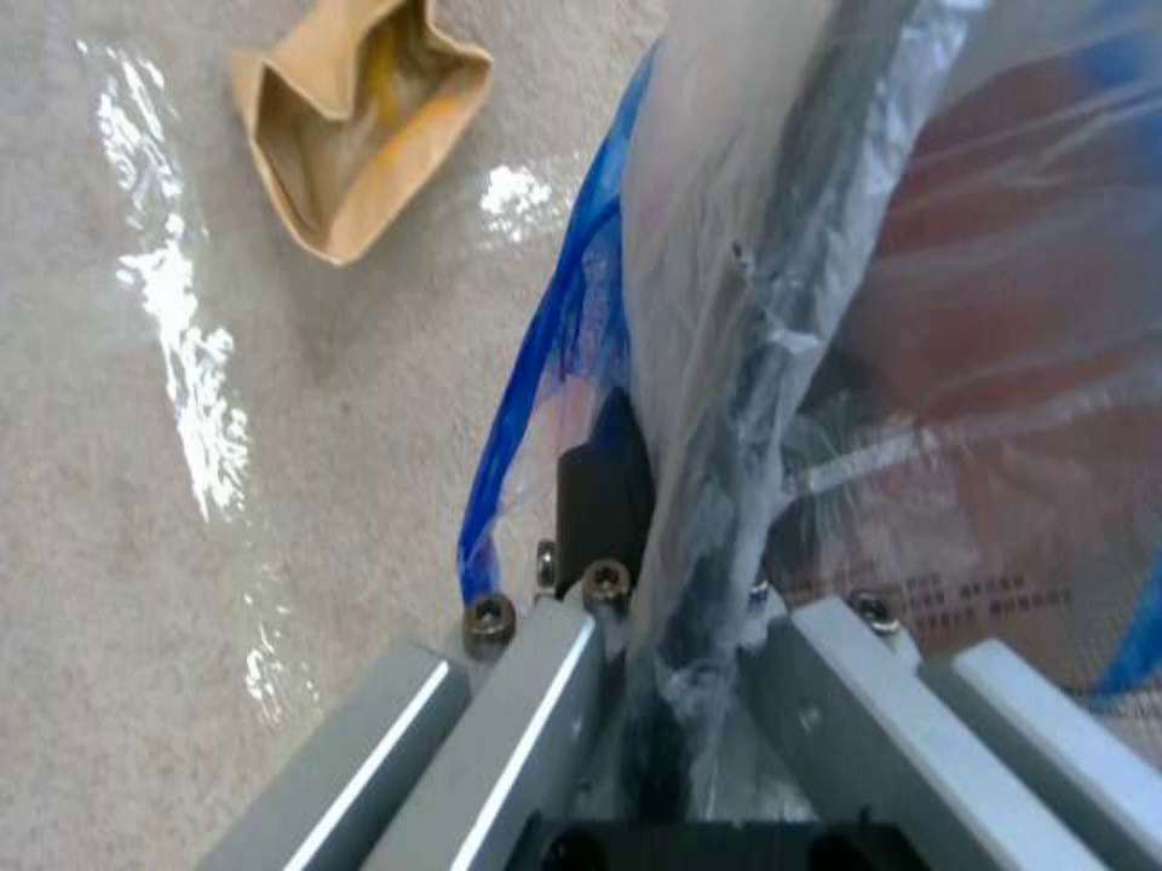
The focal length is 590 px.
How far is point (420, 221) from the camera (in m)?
0.427
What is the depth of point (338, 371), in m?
0.415
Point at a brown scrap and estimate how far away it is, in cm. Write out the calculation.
Position in the image: (350, 126)
Edge pixels: (277, 42), (428, 180)
Apparent size = √((428 - 277)² + (180 - 42)²) = 205 px
Actual size ≈ 13.1 cm
Distance = focal length × actual size / apparent size = 590 × 13.1 / 205 = 37.7 cm
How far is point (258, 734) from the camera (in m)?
0.412
